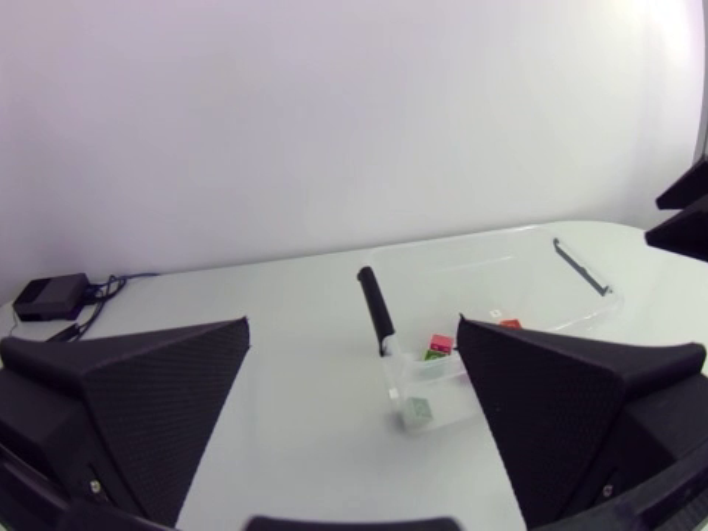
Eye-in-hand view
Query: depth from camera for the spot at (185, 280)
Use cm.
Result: 67.4 cm
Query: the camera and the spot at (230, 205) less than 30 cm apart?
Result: no
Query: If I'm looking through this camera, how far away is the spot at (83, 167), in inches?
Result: 20.5 in
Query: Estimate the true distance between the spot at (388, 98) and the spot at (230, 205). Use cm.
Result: 38.0 cm
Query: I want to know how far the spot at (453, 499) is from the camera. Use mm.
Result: 299 mm
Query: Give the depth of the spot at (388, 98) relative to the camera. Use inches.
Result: 22.5 in
